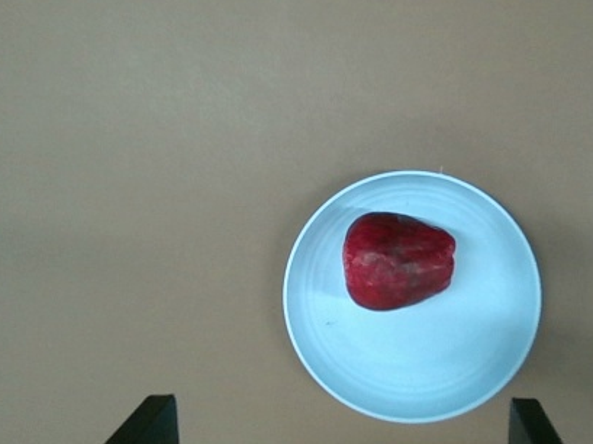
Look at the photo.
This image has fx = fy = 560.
Turn this picture through a half turn: is the pale blue plate seen at (424,363) then on the left or right of it?
Left.
If the pale blue plate seen at (424,363) were used as a stand-in for the size of the dark red apple, would that underestimate or overestimate the size of the dark red apple?
Overestimate.
With sorted(objs, key=lambda o: -o.x), would the pale blue plate seen at (424,363) appear before or after a detection at the image's centre column?
Before.
If someone wrote a minus sign in front of their answer for the length of the dark red apple minus the length of the pale blue plate seen at (424,363), did they err?
No.
